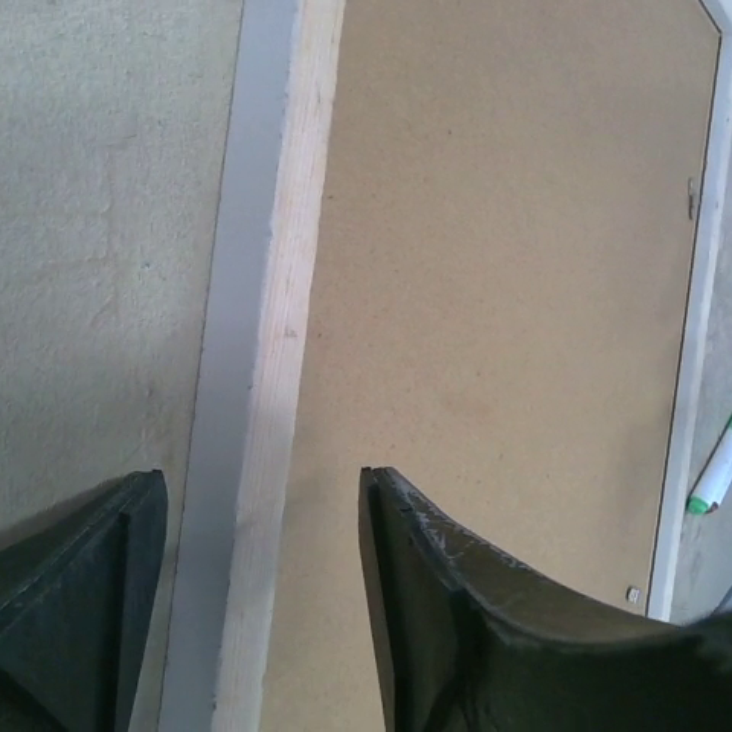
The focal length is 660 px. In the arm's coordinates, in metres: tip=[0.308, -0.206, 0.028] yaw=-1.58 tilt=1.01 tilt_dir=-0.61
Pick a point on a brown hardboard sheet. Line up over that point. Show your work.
Brown hardboard sheet: at (522, 118)
Spot straight below the gripper: (215, 470)
Gap right in the image ≈ 0.140 m
Gap up in the image ≈ 0.116 m
Image right, in the arm's axes = (cos(yaw), sin(yaw)) = (cos(-1.58), sin(-1.58)) = (-0.009, -1.000)
Image up, in the arm's axes = (-sin(yaw), cos(yaw)) = (1.000, -0.009)
Move = gap right * image right + gap up * image up = 0.140 * (-0.009, -1.000) + 0.116 * (1.000, -0.009) = (0.115, -0.141) m
Goal = tip + move = (0.308, -0.206) + (0.115, -0.141) = (0.423, -0.347) m
Length of the move = sqrt(0.115^2 + (-0.141)^2) = 0.182 m
Lined up already (within 0.02 m)? 0.182 >= 0.02, so no
